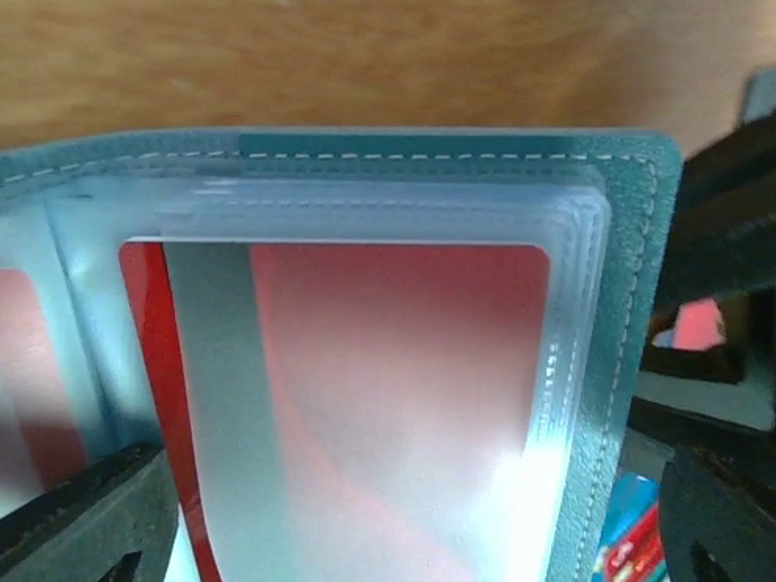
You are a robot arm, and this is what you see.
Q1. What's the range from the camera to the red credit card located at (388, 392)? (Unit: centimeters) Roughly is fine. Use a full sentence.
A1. The red credit card located at (388, 392) has a depth from the camera of 9 centimetres.

